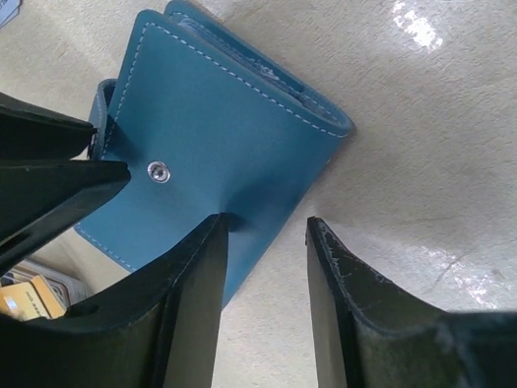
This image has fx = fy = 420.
Operator: To drag the stud @ <158, 172> away from the orange-gold card @ <27, 297>, should I pull it leftward in the picture?
Robot: no
Operator: If the stud @ <158, 172> were shoved sideways into the orange-gold card @ <27, 297>, which side of the stud @ <158, 172> would take the hit, right or left, as the camera sees it?
Robot: left
Operator: If the photo were a map with north at the top, would the stud @ <158, 172> be south of the orange-gold card @ <27, 297>?
Robot: no
Operator: If you convert top-origin pixel y to y-up coordinates using y' = height - y, which has the larger y', the stud @ <158, 172> or the orange-gold card @ <27, 297>?
Robot: the stud
